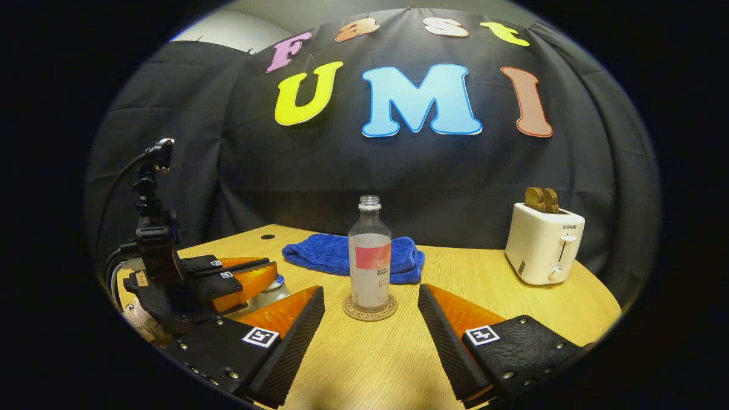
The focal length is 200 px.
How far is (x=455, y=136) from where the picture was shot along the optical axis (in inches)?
17.56

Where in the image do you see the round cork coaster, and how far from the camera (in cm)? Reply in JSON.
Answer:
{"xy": [371, 315], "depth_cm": 23.8}

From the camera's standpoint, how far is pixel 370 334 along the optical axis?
0.20 metres

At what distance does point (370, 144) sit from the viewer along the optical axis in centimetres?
54.4

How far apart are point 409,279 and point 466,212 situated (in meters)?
0.27

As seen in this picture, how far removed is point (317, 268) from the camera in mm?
395

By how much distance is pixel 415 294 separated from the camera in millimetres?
294

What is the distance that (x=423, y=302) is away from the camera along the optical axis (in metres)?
0.12

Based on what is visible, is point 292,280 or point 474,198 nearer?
point 292,280

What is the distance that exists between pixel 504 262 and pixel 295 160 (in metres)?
0.74

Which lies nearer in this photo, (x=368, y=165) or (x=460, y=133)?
(x=460, y=133)

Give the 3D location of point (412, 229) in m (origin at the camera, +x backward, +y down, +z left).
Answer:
(-0.537, 0.079, -0.136)

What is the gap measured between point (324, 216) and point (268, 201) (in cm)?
28.5

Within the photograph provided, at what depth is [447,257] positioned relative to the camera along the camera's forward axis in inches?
17.31

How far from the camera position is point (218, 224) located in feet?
2.64

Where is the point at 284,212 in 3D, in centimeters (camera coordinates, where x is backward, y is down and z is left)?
(-71.9, 3.3, 31.5)

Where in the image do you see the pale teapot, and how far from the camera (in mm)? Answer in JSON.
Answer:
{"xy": [271, 294], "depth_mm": 213}

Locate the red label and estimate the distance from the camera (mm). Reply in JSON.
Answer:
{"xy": [370, 263], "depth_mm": 231}

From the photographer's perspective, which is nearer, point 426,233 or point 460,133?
point 460,133

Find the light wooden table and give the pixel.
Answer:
(369, 359)

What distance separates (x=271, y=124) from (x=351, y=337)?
81.9cm
